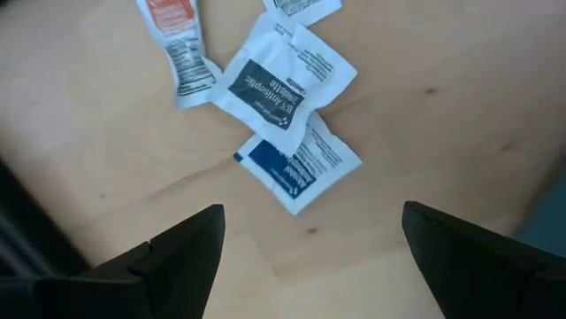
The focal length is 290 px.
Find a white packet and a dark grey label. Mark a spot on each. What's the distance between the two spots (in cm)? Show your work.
White packet: at (297, 176), depth ~ 15.7 cm
Dark grey label: at (258, 88), depth ~ 14.2 cm
Difference across the image ~ 4.9 cm
Depth difference = 15.7 - 14.2 = 1.5 cm
Distance = sqrt(difference across the image**2 + depth difference**2) = sqrt(4.9**2 + 1.5**2) = 5.1 cm
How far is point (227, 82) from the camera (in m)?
0.143
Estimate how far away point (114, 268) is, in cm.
6.1
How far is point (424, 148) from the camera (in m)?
0.146
